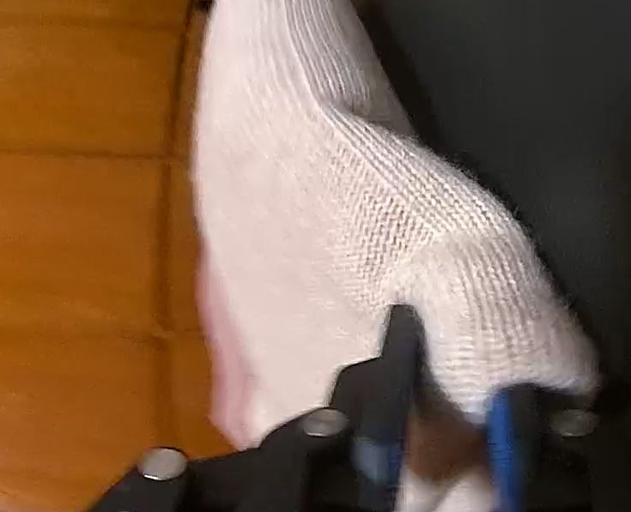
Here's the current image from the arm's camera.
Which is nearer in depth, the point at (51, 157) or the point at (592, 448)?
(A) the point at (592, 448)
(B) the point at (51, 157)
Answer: (A) the point at (592, 448)
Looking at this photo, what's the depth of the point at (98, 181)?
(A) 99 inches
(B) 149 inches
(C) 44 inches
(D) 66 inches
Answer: (C) 44 inches
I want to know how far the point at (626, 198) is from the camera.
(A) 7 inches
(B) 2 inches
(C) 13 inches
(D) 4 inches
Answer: (D) 4 inches
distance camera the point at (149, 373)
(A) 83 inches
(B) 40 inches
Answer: (B) 40 inches
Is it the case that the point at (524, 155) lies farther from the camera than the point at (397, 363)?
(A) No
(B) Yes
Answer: (B) Yes
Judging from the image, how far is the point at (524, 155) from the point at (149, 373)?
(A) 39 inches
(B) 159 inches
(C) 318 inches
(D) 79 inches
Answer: (A) 39 inches
